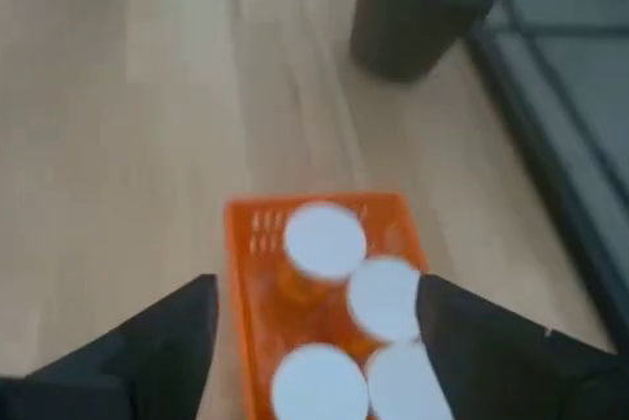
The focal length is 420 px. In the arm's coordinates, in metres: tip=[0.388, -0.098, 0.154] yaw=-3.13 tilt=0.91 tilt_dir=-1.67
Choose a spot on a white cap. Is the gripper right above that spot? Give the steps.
White cap: at (319, 384)
Going straight down, the gripper lands at: (266, 381)
Gap right in the image: about 0.023 m
Gap up in the image: about 0.000 m
Image right, in the arm's axes = (cos(yaw), sin(yaw)) = (cos(-3.13), sin(-3.13)) = (-1.000, -0.012)
Image up, in the arm's axes = (-sin(yaw), cos(yaw)) = (0.012, -1.000)
Move = gap right * image right + gap up * image up = 0.023 * (-1.000, -0.012) + 0.000 * (0.012, -1.000) = (-0.023, 0.000) m
Goal = tip + move = (0.388, -0.098) + (-0.023, 0.000) = (0.365, -0.098) m
Distance to move = sqrt((-0.023)^2 + 0.000^2) = 0.023 m
Lined up (within 0.02 m)? 0.023 >= 0.02, so no
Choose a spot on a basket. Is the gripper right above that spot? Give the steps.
Basket: at (255, 215)
Going straight down, the gripper lands at: (266, 381)
Gap right in the image: about -0.007 m
Gap up in the image: about 0.100 m
Image right, in the arm's axes = (cos(yaw), sin(yaw)) = (cos(-3.13), sin(-3.13)) = (-1.000, -0.012)
Image up, in the arm's axes = (-sin(yaw), cos(yaw)) = (0.012, -1.000)
Move = gap right * image right + gap up * image up = -0.007 * (-1.000, -0.012) + 0.100 * (0.012, -1.000) = (0.008, -0.100) m
Goal = tip + move = (0.388, -0.098) + (0.008, -0.100) = (0.396, -0.198) m
Distance to move = sqrt(0.008^2 + (-0.100)^2) = 0.100 m
Lined up (within 0.02 m)? 0.100 >= 0.02, so no
